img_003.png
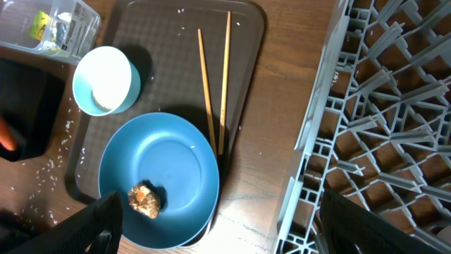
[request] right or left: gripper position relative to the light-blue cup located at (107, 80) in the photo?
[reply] right
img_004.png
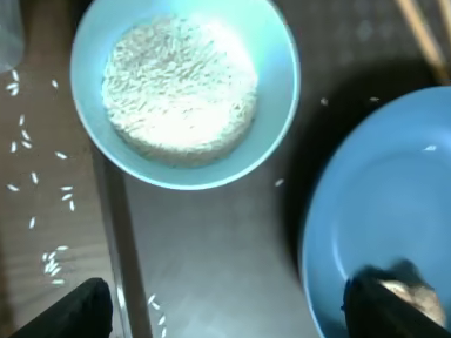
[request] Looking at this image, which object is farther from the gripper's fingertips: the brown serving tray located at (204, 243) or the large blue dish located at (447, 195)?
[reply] the large blue dish
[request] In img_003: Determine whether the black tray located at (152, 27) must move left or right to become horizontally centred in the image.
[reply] right
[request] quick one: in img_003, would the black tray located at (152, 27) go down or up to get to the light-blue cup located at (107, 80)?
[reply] down
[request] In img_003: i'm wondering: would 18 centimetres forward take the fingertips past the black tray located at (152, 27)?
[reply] no
